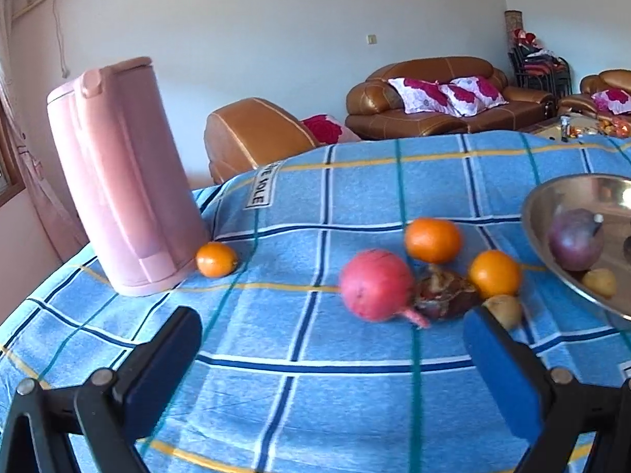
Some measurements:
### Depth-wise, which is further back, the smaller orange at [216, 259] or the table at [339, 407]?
smaller orange

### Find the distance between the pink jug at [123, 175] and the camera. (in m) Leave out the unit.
0.193

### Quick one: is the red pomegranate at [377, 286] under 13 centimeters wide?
Yes.

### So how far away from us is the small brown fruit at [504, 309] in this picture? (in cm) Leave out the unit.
17.3

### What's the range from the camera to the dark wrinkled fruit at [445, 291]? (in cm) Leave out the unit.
19.5

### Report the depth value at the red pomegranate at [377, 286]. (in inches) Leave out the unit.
7.7

